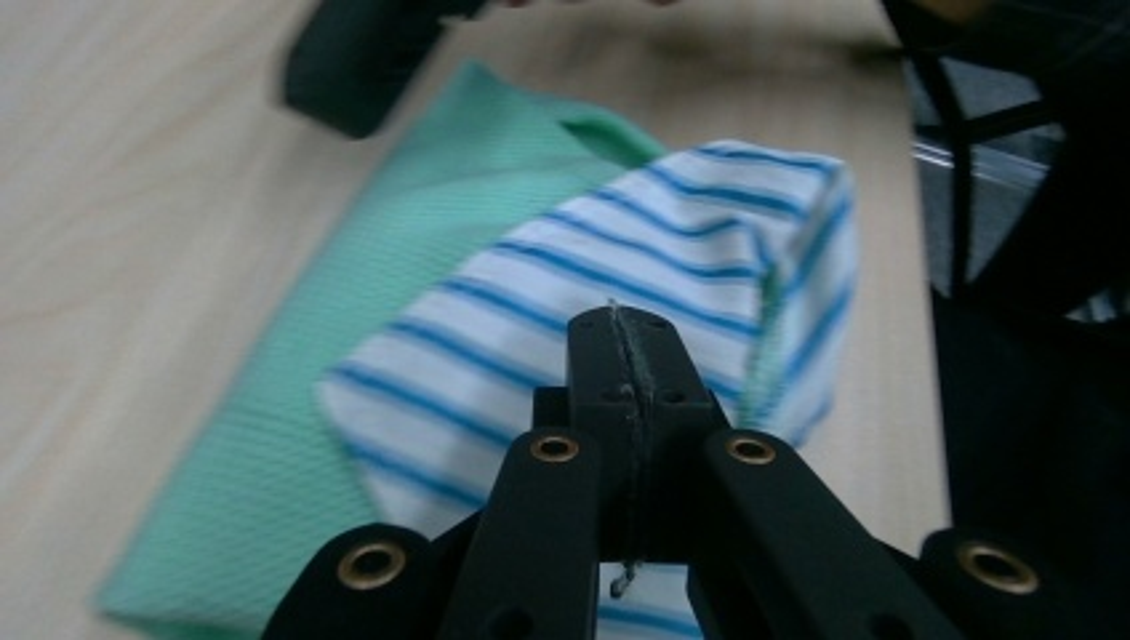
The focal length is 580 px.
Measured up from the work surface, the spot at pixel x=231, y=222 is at 0.0 centimeters.
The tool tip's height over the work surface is 4.8 centimeters.
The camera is 14.9 centimeters above the work surface.
